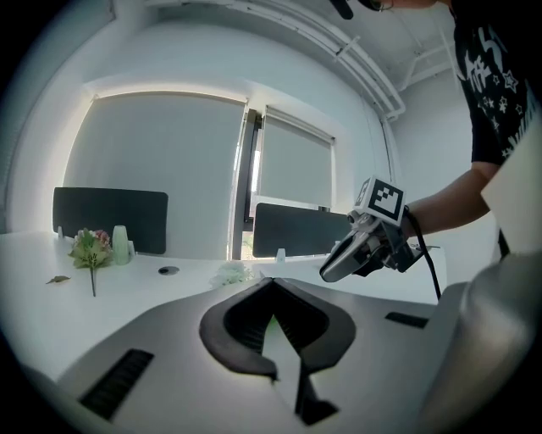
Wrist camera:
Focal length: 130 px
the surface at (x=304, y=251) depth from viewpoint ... 61.1 centimetres.
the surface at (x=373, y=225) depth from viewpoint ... 16.1 centimetres.
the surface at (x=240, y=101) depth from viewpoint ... 66.6 centimetres.
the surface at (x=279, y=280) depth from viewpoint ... 9.9 centimetres.
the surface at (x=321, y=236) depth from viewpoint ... 64.6 centimetres.
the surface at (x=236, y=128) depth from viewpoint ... 66.5 centimetres.
